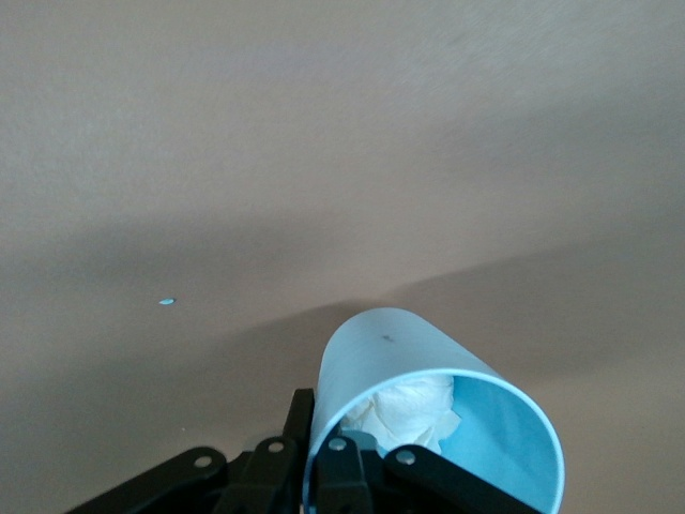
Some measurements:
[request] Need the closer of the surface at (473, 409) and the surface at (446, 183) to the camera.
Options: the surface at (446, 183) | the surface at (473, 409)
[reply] the surface at (473, 409)
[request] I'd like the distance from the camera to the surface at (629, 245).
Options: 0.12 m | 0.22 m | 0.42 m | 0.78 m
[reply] 0.22 m
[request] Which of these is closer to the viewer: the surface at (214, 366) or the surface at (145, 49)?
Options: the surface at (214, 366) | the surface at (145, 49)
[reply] the surface at (145, 49)
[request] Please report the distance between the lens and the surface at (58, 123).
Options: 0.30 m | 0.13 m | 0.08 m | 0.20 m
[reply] 0.20 m
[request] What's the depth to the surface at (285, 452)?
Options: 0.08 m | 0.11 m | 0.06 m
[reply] 0.11 m
